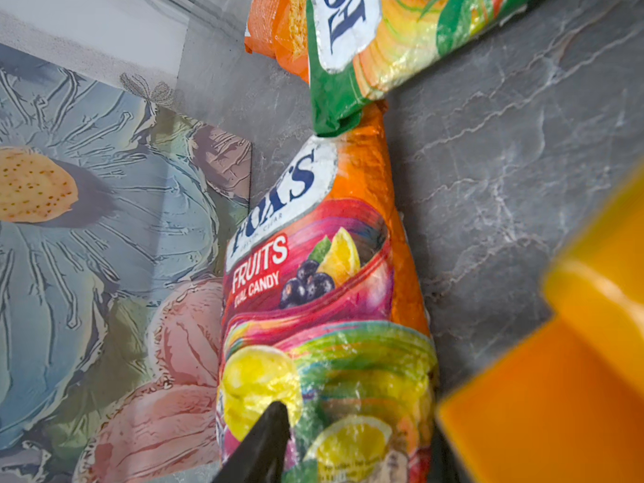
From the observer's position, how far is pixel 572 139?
76 mm

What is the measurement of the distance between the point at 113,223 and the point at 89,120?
59mm

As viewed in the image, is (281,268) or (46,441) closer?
(281,268)

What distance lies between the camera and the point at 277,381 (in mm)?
106

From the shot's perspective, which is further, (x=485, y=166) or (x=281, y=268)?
(x=281, y=268)

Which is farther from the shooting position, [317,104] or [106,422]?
[106,422]

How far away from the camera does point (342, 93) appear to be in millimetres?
113

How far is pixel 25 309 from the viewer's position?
16.3cm

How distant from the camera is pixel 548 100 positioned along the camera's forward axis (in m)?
0.082

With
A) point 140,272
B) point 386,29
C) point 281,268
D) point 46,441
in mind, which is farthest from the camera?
point 140,272

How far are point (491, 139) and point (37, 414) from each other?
21.6 centimetres

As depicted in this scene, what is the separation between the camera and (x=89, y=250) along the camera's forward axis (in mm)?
182

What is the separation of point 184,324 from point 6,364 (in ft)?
0.228

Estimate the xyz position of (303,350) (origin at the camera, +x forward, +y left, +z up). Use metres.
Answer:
(0.103, 0.005, -0.032)

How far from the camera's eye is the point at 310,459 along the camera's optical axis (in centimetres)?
9.2

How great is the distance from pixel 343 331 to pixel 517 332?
0.049 m

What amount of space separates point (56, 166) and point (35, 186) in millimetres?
14

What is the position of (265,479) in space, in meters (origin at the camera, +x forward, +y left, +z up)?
(0.083, 0.014, -0.056)

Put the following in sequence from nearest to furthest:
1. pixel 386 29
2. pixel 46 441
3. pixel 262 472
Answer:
pixel 262 472 < pixel 386 29 < pixel 46 441

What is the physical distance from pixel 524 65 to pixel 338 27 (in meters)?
0.069

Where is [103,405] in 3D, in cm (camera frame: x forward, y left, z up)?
(17.4, 10.7, -7.6)

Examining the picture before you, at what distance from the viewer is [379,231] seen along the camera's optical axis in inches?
4.16

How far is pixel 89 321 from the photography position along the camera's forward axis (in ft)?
0.579
